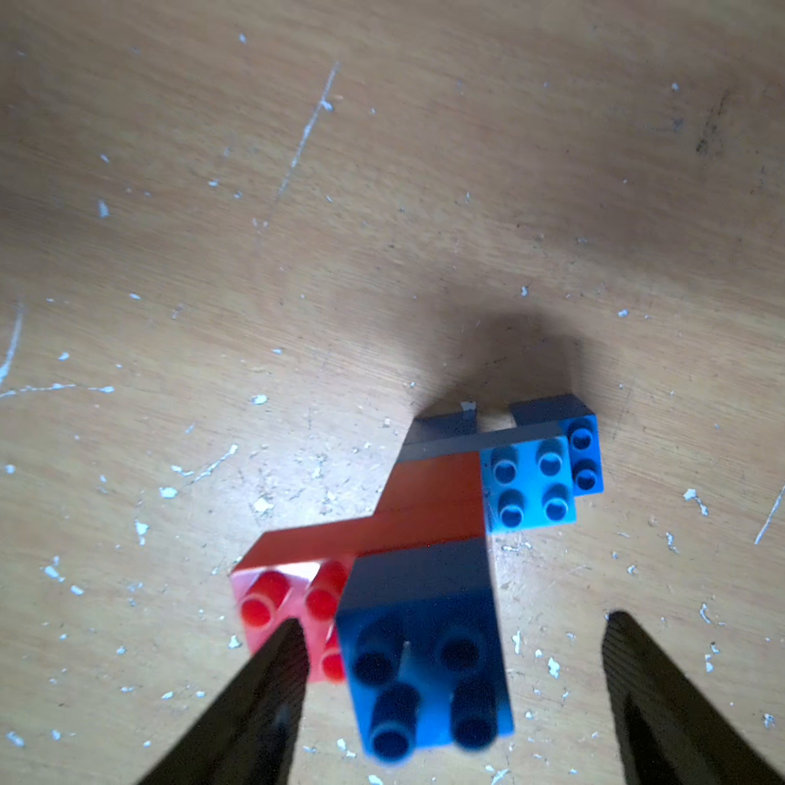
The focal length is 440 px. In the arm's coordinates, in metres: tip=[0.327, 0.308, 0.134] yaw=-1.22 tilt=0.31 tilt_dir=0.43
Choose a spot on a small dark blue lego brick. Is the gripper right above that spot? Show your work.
Small dark blue lego brick: pixel (417, 619)
Going straight down, the gripper lands at: (454, 457)
Gap right in the picture ≈ -0.006 m
Gap up in the picture ≈ 0.014 m (measured in the arm's xy plane; from this camera angle, the point appears below the landing spot)
Picture right, in the arm's axes = (cos(yaw), sin(yaw)) = (cos(-1.22), sin(-1.22)) = (0.344, -0.939)
Picture up, in the arm's axes = (-sin(yaw), cos(yaw)) = (0.939, 0.344)
Move = gap right × picture right + gap up × picture up = -0.006 × (0.344, -0.939) + 0.014 × (0.939, 0.344) = (0.011, 0.010) m
New position = tip + move = (0.327, 0.308) + (0.011, 0.010) = (0.338, 0.318) m
Distance to move = √(0.011² + 0.010²) = 0.015 m
Lined up (within 0.02 m)? 0.015 < 0.02, so yes
